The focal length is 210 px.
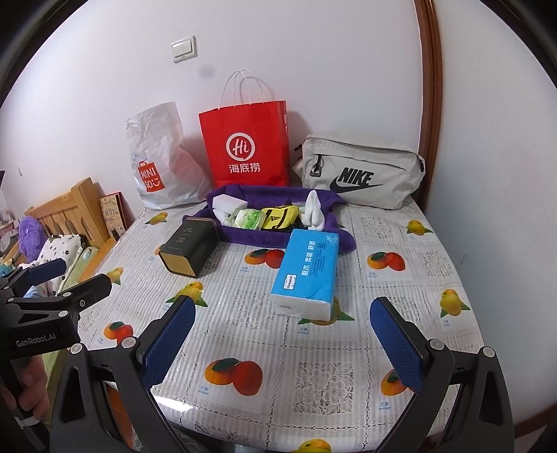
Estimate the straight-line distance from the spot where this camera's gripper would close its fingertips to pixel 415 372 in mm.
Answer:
88

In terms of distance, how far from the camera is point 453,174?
0.49 m

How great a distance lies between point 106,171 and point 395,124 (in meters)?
1.23

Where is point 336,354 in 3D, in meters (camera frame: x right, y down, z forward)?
(0.077, 0.168, 0.266)

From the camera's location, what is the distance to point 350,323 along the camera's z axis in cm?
30.4

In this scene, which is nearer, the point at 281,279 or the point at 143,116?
the point at 281,279

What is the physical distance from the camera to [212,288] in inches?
14.98

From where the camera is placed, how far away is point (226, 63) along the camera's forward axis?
0.50 metres

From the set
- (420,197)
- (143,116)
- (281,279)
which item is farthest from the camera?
(420,197)

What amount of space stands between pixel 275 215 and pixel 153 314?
340 millimetres

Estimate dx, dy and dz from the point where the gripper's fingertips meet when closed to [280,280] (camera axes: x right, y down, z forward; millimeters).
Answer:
(-5, 28, 187)

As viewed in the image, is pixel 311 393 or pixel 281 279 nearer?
pixel 311 393

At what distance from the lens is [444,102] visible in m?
0.44

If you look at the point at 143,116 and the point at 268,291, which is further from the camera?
the point at 143,116

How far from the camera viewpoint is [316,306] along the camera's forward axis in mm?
292

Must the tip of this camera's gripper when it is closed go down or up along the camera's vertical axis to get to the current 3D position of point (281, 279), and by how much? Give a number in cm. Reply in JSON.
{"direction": "down", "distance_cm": 2.7}

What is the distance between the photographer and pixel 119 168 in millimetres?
719

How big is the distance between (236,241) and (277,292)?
0.21 m

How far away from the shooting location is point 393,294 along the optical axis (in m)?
0.34

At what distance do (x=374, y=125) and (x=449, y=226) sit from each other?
0.41 m

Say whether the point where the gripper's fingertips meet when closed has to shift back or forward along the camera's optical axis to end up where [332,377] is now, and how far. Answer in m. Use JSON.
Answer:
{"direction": "forward", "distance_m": 0.109}

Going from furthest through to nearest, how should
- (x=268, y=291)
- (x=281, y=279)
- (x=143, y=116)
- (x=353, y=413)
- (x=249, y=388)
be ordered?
(x=143, y=116) > (x=268, y=291) > (x=281, y=279) > (x=249, y=388) > (x=353, y=413)

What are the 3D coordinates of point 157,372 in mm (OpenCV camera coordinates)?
(-51, 55, 63)

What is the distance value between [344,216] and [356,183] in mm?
97

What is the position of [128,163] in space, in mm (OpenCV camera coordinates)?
(-665, -317, 708)

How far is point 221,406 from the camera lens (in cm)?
21.2

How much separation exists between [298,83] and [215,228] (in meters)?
0.50
